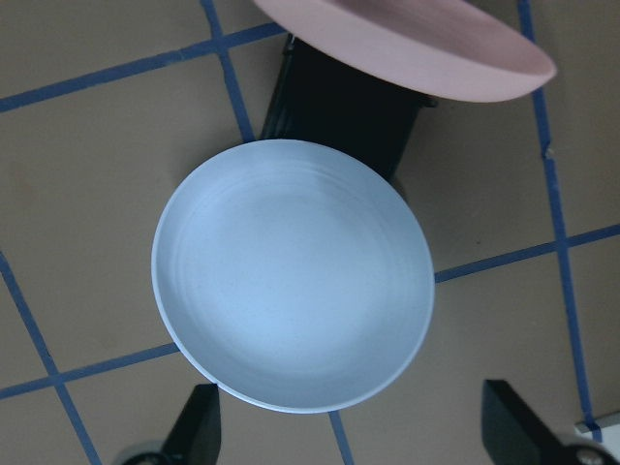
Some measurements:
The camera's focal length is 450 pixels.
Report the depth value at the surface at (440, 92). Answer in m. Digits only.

0.21

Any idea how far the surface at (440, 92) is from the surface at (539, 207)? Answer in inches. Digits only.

9

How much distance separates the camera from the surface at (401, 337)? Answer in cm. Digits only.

33

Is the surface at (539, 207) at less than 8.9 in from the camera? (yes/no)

No.

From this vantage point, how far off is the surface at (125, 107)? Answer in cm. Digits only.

36

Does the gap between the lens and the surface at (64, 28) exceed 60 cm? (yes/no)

No.

